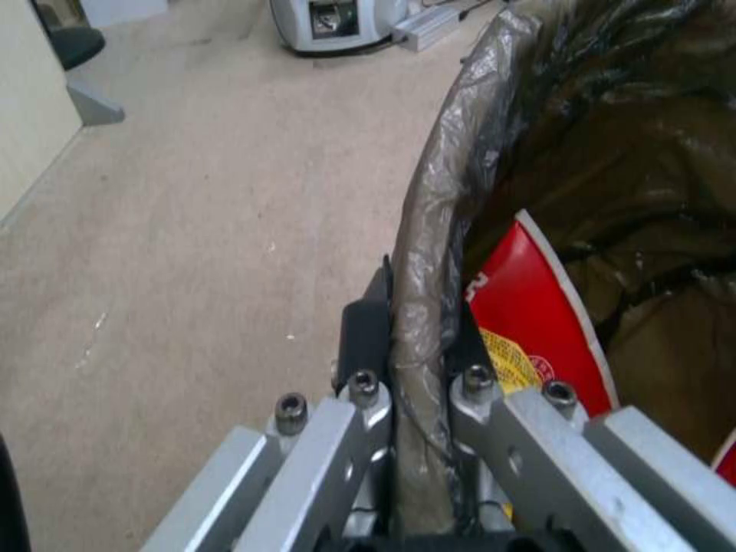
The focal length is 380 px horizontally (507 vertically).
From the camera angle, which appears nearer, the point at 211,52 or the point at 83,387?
the point at 83,387

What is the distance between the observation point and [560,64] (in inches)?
6.54

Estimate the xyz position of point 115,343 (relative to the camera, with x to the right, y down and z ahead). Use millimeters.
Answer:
(-440, 89, 655)

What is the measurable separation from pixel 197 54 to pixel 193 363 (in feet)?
3.613

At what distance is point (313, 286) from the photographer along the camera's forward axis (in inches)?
27.95

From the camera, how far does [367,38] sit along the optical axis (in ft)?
4.119

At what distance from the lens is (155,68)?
1333 millimetres

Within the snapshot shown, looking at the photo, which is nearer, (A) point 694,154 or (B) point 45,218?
(A) point 694,154

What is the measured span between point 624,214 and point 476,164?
152mm

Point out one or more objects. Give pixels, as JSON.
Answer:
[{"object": "red carton", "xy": [530, 307]}]

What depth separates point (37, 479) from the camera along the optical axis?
1.725ft

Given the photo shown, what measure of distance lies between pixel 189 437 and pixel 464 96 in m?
0.559

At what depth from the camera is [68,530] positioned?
0.485m

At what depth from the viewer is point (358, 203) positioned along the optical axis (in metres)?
0.838

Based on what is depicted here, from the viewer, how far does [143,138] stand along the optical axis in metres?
1.060

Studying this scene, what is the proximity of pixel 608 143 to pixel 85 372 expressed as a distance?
29.83 inches

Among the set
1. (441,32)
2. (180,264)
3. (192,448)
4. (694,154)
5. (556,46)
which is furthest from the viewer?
(441,32)

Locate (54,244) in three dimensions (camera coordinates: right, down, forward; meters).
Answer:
(-0.685, -0.053, 0.819)
